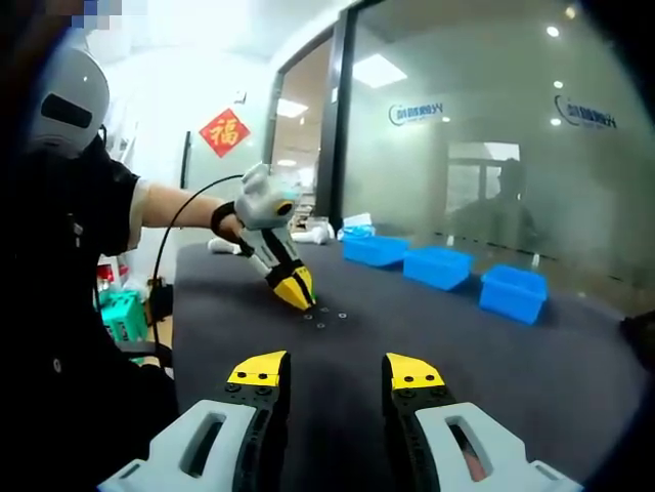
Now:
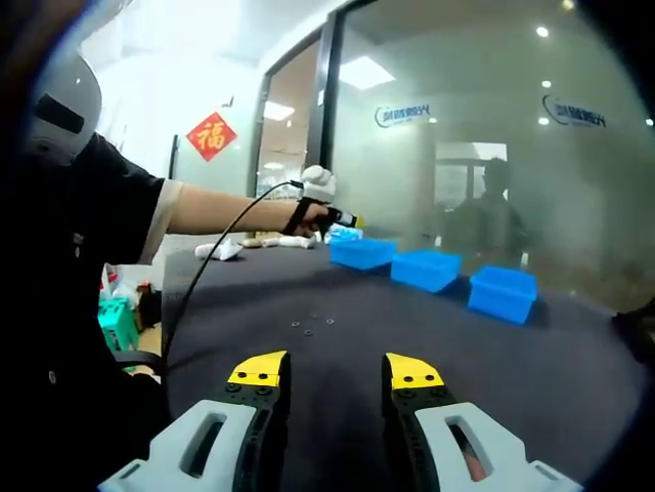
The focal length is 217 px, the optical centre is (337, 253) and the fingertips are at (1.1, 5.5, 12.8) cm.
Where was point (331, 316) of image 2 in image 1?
[343, 311]
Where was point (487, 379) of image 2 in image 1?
[494, 378]
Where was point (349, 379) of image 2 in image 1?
[353, 377]
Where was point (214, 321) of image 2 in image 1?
[224, 315]
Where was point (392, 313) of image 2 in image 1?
[403, 309]
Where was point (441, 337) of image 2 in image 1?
[451, 335]
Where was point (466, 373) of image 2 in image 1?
[473, 372]
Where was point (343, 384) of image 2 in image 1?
[347, 383]
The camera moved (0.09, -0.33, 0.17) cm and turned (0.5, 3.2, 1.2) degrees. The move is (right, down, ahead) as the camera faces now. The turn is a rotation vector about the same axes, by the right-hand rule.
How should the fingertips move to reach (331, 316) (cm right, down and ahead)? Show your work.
Match in image 1: (343, 311)
Lens distortion: small
Without the rotation = (343, 311) rotated by (-0.5, -3.2, -1.2) degrees = (332, 313)
Shift in y = 313 − 316 = -3 px, too small to triangulate
Depth ≈ 28.0 cm
Right of the camera ≈ -0.8 cm
Down from the camera ≈ 8.4 cm
Offset = (right, down, depth) − fingertips = (-0.8, 8.4, 28.0) − (1.1, 5.5, 12.8) = (-1.9, 2.9, 15.2) cm
Is that point where the fingertips would close? no
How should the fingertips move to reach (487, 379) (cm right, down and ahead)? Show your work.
Match in image 1: (494, 378)
Lens distortion: too large to triangulate
Depth ≈ 14.2 cm
Right of the camera ≈ 14.2 cm
Down from the camera ≈ 12.0 cm
Offset = (right, down, depth) − fingertips = (14.2, 12.0, 14.2) − (1.1, 5.5, 12.8) = (13.1, 6.5, 1.4) cm
Is that point where the fingertips would close? no
